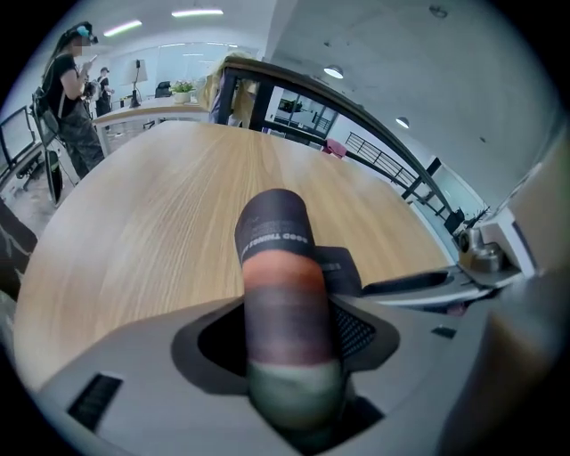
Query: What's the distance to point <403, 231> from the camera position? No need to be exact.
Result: Roughly 0.32 meters.
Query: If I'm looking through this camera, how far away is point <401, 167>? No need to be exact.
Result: Roughly 3.95 meters.
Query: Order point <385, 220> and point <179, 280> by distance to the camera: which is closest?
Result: Point <179, 280>.
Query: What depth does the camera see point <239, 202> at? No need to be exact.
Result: Roughly 0.17 meters.
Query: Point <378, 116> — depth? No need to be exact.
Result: Roughly 3.75 meters.
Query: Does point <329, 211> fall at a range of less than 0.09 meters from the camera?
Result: No.
